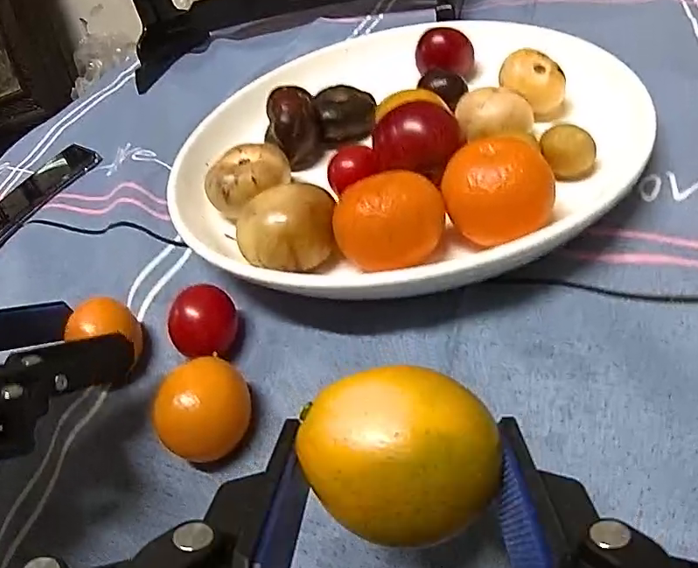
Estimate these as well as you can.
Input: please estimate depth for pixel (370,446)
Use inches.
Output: The depth is 3.7 in.
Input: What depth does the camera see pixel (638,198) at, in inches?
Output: The camera is 8.4 in from pixel (638,198).
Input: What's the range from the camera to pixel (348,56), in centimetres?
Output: It's about 35.6 cm away.
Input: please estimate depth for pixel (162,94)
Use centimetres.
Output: Somewhere near 48.0 cm.
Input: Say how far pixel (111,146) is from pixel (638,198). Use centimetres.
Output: Somewhere around 41.9 cm.
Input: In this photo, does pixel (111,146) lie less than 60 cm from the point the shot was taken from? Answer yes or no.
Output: Yes.
